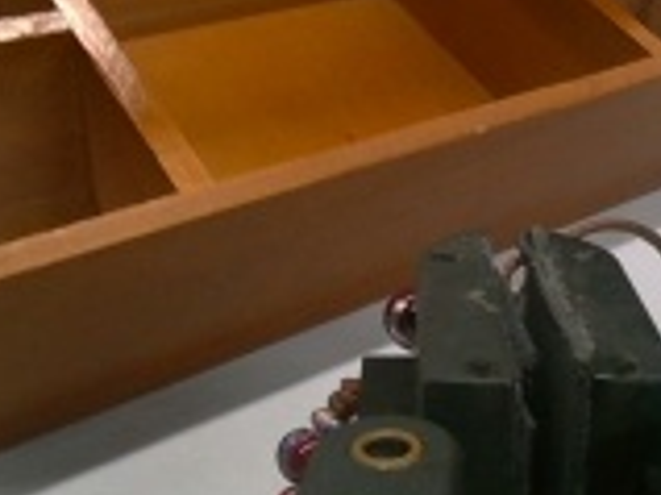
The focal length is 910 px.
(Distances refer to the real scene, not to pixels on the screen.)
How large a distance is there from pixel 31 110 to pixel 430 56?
137 mm

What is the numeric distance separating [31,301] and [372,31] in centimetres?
17.6

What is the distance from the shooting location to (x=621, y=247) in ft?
0.821

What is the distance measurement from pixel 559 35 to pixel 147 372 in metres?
0.146

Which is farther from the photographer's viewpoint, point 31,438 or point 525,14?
point 525,14

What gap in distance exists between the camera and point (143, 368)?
191 mm

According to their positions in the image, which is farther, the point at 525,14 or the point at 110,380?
the point at 525,14

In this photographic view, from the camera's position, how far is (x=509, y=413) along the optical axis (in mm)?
78

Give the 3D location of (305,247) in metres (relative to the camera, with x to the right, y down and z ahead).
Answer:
(-0.005, 0.000, 0.192)

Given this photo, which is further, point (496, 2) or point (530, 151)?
point (496, 2)

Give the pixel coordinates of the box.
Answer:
[160,64]

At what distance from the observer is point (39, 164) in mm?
216

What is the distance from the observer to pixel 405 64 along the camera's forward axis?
11.51 inches

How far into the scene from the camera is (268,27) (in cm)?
29.6

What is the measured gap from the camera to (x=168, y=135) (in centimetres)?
17.9

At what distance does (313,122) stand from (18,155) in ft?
0.284

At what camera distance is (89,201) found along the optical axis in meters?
0.229

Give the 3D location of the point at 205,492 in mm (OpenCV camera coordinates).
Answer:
(-25, 50, 184)
